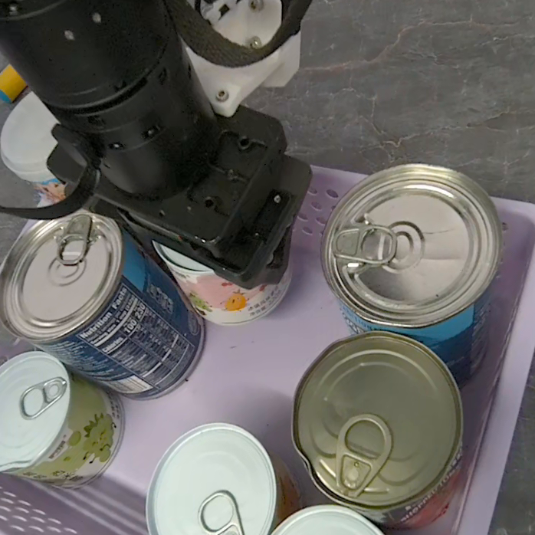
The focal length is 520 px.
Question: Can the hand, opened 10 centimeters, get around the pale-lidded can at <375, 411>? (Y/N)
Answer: Y

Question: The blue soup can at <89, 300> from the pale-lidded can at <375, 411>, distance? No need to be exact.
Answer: Roughly 17 centimeters in a straight line.

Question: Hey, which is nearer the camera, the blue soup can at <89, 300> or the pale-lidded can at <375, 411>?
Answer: The pale-lidded can is nearer.

